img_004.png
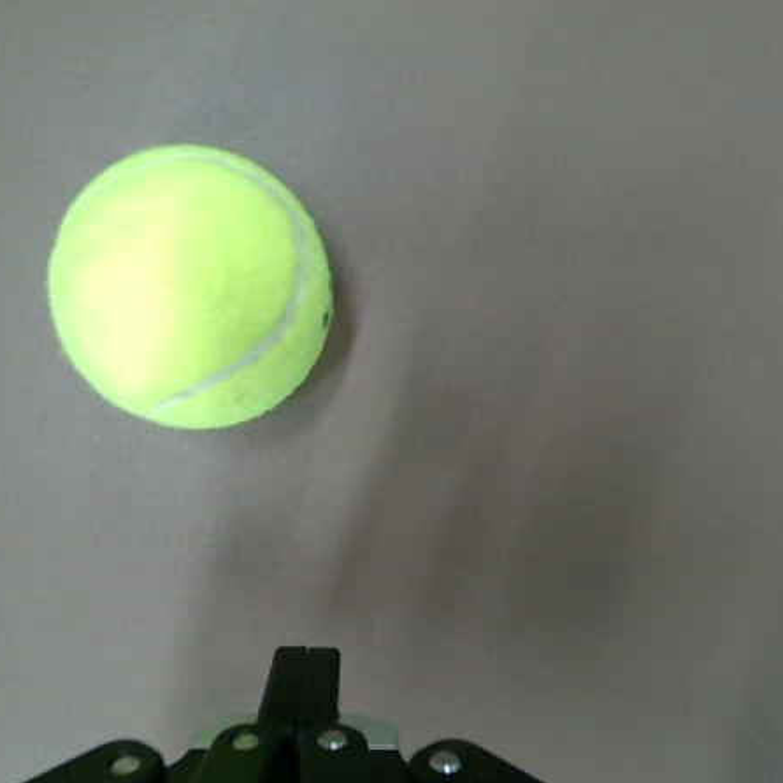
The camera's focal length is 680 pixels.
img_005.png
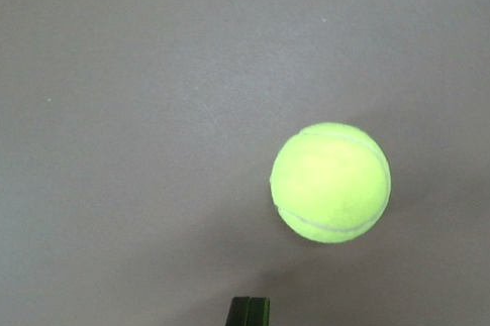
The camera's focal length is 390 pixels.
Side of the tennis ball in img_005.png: right.
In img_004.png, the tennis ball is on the left.
